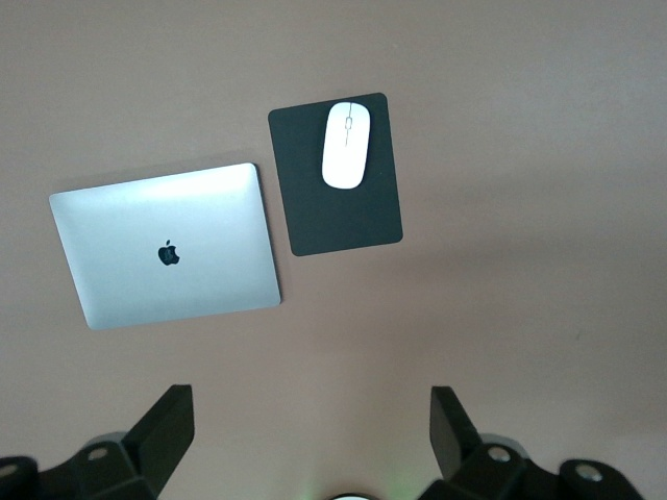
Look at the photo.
If you want to line up with the white mouse near [348, 124], is it a left or a right move?
A) left B) right
B
Should the gripper go up or down in the onboard camera view so it's aimed squarely at the white mouse near [348, 124]?
A) down B) up
B
